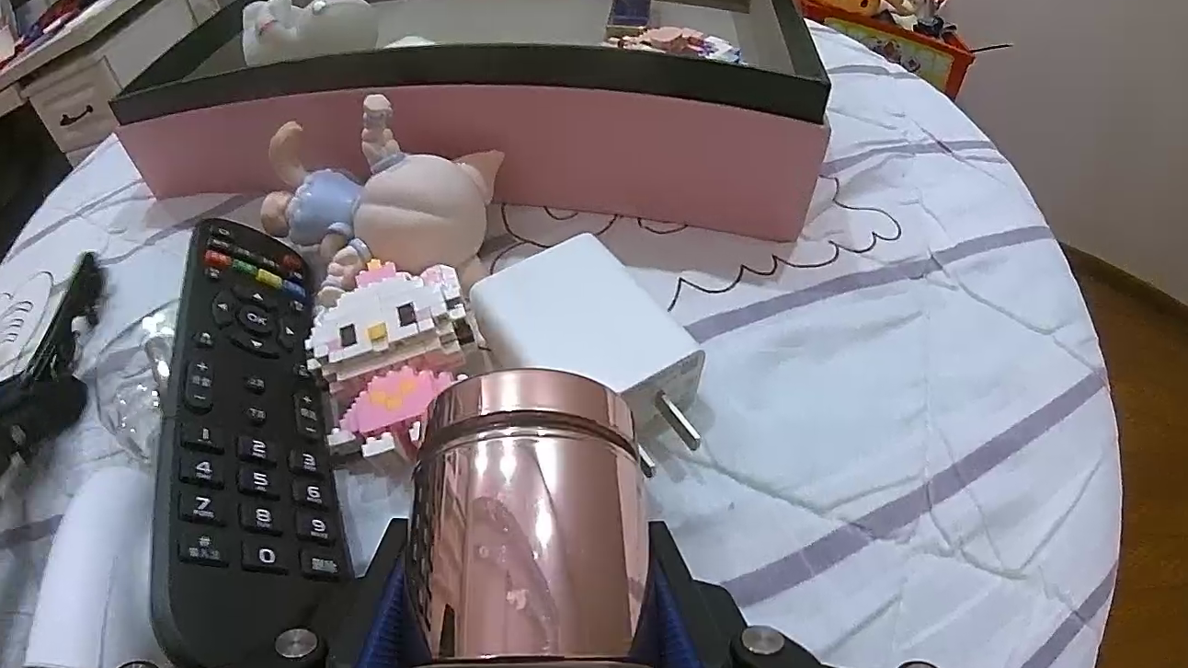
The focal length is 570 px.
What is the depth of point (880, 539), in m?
0.114
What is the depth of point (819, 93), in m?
0.124
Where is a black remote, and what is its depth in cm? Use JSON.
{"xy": [251, 427], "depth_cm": 11.7}
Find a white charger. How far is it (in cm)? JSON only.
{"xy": [591, 326], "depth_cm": 13.3}
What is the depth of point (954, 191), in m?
0.177
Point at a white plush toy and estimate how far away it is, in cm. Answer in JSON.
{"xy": [311, 27], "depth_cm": 21.4}
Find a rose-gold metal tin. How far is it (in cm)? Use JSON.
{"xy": [531, 519], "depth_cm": 9.0}
